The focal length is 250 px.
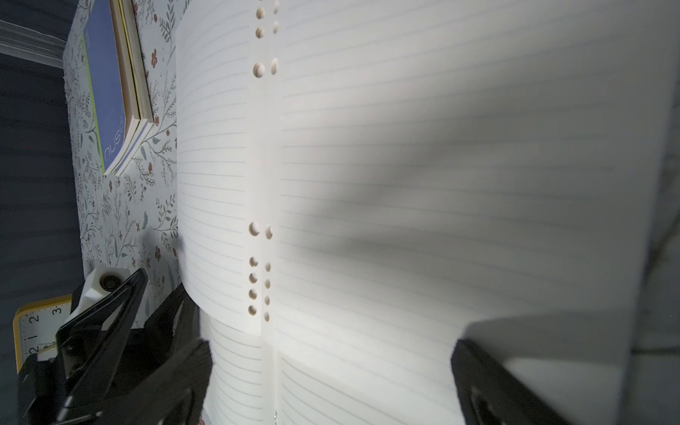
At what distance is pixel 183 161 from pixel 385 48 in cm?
18.3

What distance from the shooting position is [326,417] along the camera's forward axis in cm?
13.4

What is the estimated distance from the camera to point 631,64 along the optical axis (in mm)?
67

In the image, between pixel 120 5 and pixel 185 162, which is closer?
pixel 185 162

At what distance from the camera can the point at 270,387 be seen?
16.1 centimetres

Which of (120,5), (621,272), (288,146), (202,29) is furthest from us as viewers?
(120,5)

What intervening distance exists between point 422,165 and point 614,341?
0.240ft

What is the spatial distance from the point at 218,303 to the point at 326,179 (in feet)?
0.403

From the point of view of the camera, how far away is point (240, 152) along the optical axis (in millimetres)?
149

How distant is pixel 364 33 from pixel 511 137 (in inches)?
2.64

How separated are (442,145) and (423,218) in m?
0.026

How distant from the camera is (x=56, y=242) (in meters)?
0.548

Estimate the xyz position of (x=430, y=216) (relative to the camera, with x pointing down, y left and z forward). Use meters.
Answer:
(0.001, -0.035, 0.098)

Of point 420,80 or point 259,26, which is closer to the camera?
point 420,80

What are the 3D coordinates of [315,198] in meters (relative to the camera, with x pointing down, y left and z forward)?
(-0.007, 0.012, 0.123)

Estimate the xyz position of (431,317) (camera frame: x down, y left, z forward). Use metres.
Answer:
(0.039, -0.036, 0.102)

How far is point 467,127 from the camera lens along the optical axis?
0.291 feet

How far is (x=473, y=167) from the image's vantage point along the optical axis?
0.090 metres

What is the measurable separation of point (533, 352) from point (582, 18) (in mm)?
94

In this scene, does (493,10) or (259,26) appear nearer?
(493,10)

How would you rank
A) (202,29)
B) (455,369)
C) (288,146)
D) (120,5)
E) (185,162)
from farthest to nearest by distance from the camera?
1. (120,5)
2. (185,162)
3. (202,29)
4. (288,146)
5. (455,369)

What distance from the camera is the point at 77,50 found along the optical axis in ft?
1.540

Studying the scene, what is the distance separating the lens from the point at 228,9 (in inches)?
5.86
